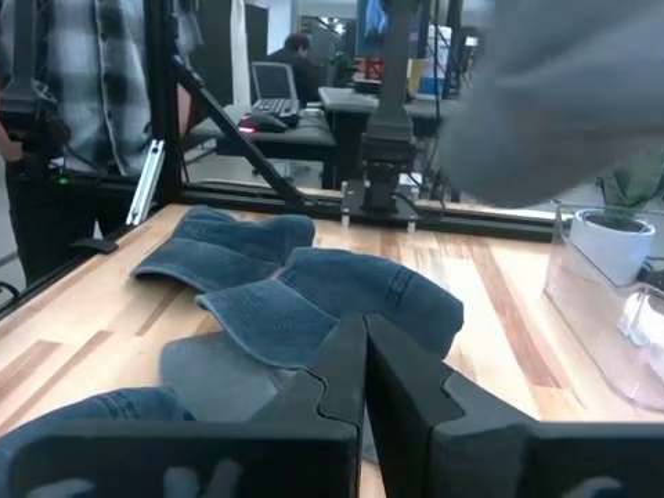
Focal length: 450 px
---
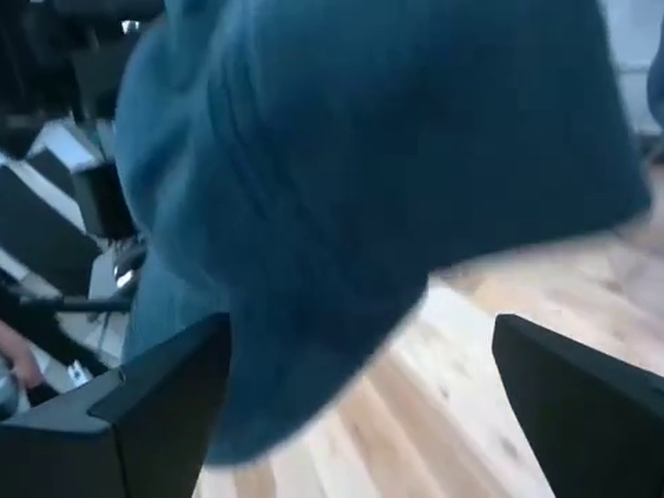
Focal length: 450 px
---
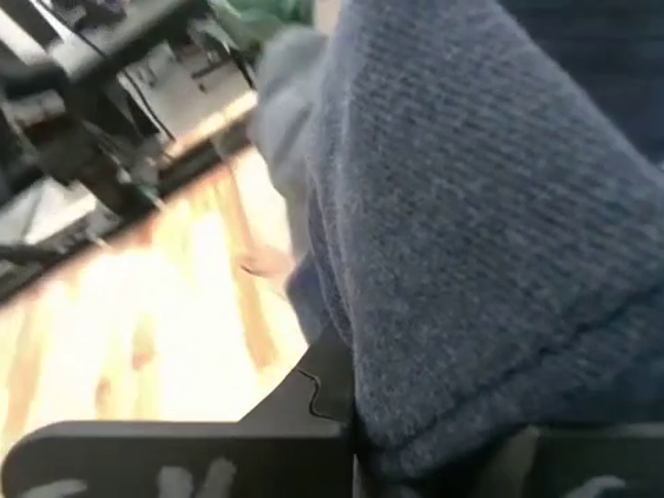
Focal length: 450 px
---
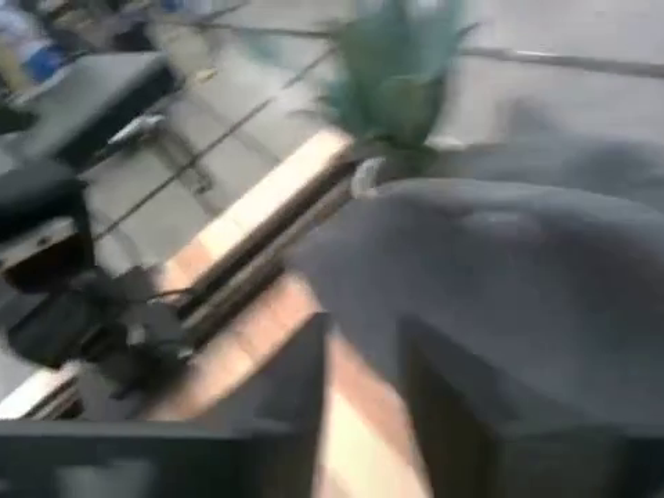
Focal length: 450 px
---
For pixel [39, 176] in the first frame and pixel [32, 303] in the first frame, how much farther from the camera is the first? Approx. 12 inches.
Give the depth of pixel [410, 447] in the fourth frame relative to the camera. Approx. 13 inches.
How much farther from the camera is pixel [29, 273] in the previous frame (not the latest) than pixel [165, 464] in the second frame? 24 inches.
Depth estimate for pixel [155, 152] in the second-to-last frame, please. Approx. 29 inches.
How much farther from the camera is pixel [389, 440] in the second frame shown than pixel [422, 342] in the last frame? 12 inches.
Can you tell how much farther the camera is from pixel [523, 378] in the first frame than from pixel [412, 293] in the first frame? Approx. 2 inches.
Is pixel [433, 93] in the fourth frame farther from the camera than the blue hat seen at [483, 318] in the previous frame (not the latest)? Yes.
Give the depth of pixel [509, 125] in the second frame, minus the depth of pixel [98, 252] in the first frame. -19 inches.
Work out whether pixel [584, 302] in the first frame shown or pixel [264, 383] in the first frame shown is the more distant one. Pixel [584, 302] in the first frame shown.
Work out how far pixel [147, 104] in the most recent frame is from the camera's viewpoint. Approx. 32 inches.
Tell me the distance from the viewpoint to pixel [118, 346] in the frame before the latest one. Approx. 19 inches.
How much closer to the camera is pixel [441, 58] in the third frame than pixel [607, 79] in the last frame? 67 inches.
